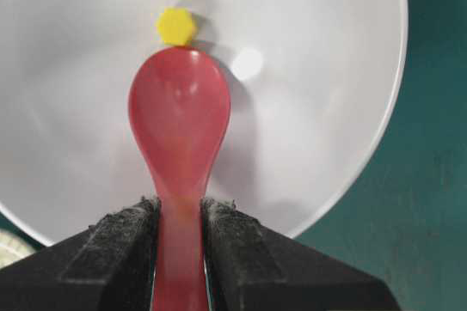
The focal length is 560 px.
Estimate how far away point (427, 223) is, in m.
0.23
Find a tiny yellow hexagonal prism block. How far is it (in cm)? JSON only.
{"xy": [174, 25], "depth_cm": 20.4}
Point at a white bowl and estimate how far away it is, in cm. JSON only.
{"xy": [20, 100], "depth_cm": 20.2}
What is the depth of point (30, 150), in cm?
19.9
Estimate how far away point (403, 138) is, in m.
0.23
